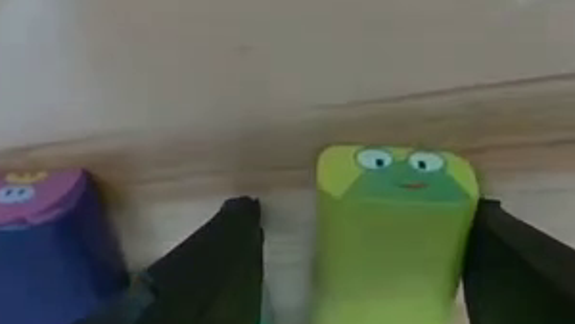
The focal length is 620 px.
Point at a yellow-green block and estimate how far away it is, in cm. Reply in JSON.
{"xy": [388, 254], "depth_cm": 9.7}
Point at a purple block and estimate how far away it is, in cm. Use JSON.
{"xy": [31, 244], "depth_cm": 10.1}
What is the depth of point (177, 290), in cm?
7.1
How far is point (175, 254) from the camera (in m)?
0.081
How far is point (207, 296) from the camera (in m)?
0.069
